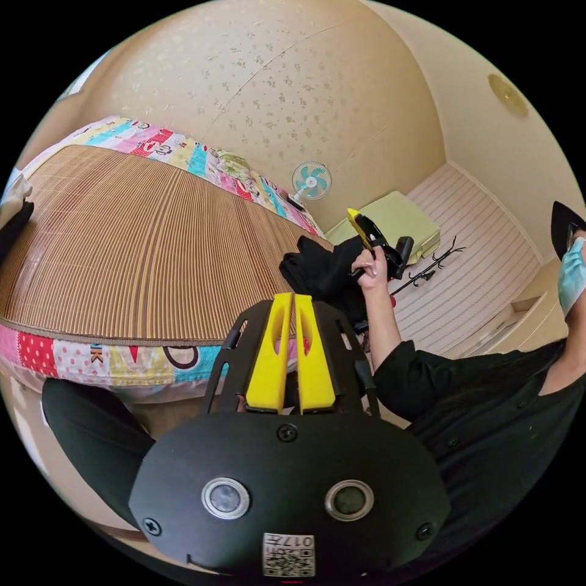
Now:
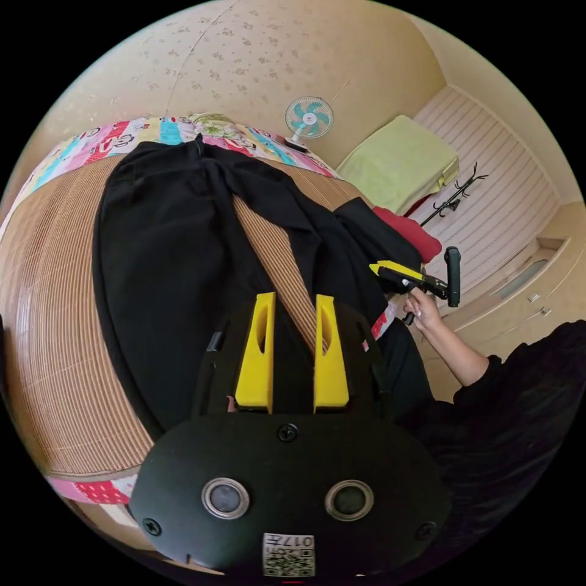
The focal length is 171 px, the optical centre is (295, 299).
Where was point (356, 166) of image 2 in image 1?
[345, 233]
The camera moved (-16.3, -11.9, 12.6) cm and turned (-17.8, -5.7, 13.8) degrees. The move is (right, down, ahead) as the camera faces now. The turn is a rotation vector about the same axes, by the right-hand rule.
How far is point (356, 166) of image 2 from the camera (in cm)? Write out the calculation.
Same point in image 1: (345, 233)
Lens distortion: too large to triangulate
Depth: about 181.3 cm
